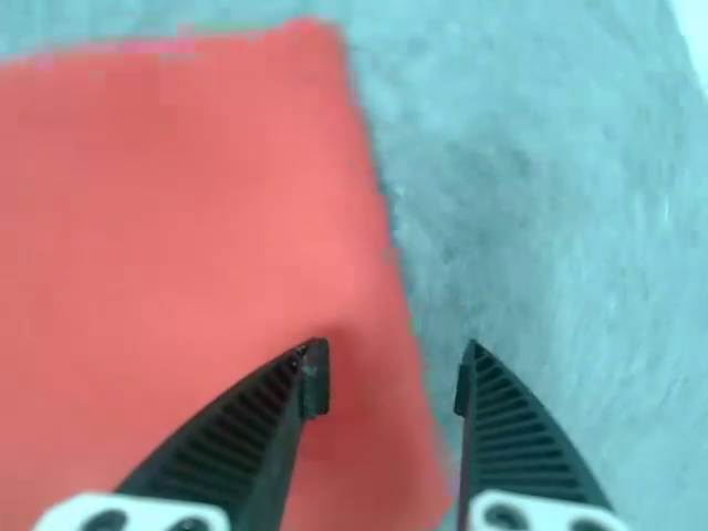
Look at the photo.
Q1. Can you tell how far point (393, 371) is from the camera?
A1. 6in

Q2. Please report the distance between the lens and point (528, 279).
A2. 7in

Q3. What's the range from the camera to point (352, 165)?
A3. 6in

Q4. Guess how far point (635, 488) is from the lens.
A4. 9in

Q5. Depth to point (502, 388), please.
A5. 4in

